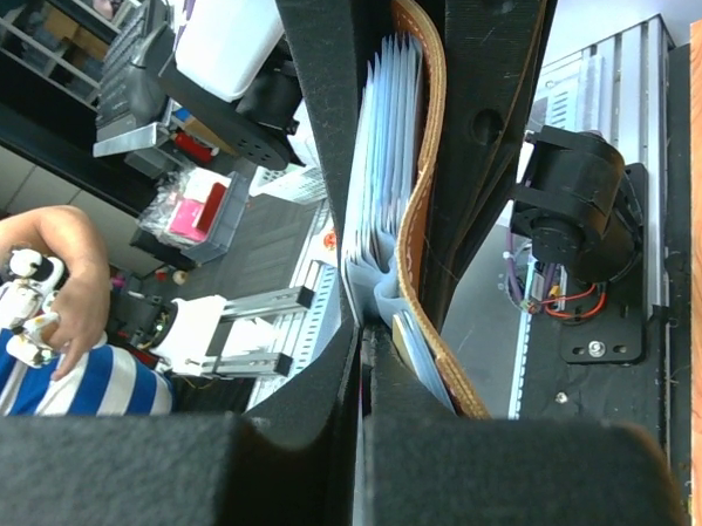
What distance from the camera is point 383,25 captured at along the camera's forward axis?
12.7 cm

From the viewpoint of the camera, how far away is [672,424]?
1.146ft

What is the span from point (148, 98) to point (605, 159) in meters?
0.413

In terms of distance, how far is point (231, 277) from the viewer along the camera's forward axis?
10.842 ft

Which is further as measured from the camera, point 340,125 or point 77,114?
point 77,114

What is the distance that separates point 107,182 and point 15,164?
1.965ft

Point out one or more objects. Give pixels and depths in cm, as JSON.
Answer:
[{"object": "sleeves", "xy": [381, 138], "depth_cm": 12.4}]

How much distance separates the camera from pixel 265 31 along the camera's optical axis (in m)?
0.293

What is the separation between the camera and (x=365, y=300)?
12.7 cm

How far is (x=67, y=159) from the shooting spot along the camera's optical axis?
396.3cm

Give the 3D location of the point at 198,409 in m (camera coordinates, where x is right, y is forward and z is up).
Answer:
(-0.290, 0.990, -0.282)

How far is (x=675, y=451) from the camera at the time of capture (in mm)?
339

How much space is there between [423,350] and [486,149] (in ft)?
0.183

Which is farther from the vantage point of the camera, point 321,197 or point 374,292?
point 321,197

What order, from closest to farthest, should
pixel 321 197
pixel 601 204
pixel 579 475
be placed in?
1. pixel 579 475
2. pixel 601 204
3. pixel 321 197

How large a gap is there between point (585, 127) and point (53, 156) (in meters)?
4.199

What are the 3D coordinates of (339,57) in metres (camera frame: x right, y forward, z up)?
(-0.003, 0.126, 0.051)

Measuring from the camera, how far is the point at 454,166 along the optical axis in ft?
0.427
